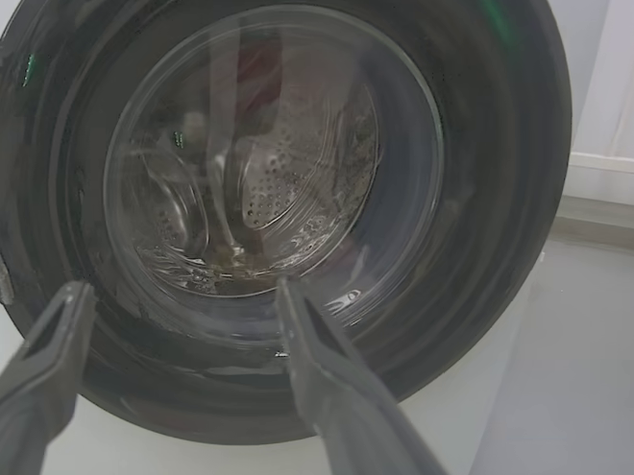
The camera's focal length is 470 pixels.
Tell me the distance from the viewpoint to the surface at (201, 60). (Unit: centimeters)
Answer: 38.2 centimeters
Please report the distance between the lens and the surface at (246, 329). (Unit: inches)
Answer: 19.5 inches
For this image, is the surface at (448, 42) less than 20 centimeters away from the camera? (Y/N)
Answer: N
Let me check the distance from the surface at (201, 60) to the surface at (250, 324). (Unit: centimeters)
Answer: 26.6 centimeters
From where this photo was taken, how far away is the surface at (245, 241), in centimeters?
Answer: 49.3 centimeters
